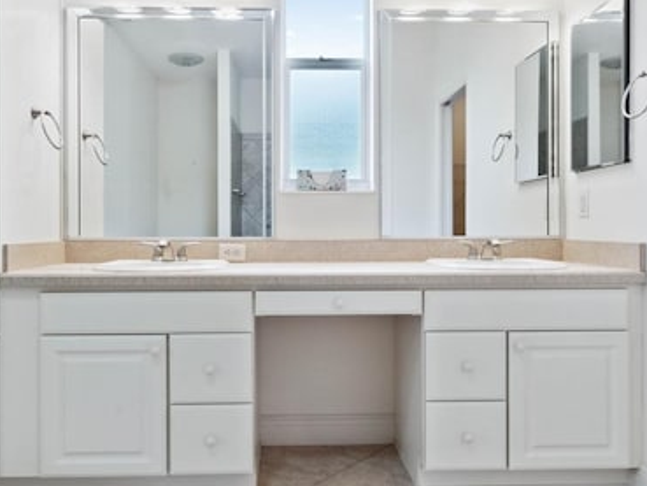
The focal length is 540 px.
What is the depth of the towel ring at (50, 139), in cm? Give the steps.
Edges: (33, 107), (62, 149)
Actual size ≈ 19.3 cm
Apparent size = √((62 - 33)² + (149 - 107)²) = 51 px
Depth = focal length · actual size / apparent size = 540 · 19.3 / 51 = 204.4 cm
